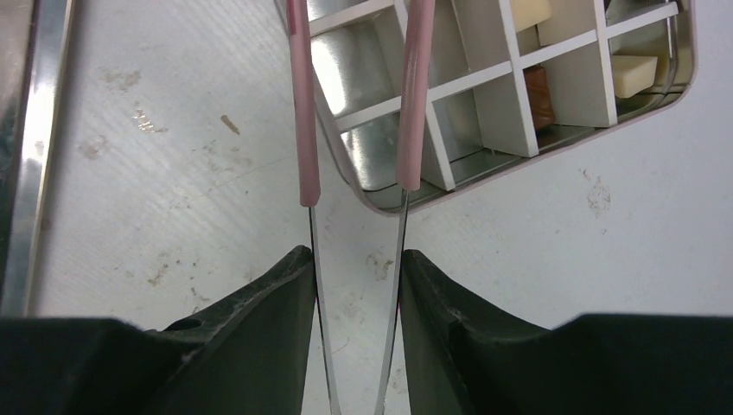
How far do the arm's fingertips sit from the gridded tin at pixel x=553, y=143 in centimetres? A rough figure will do. Around 12 cm, I'd say.
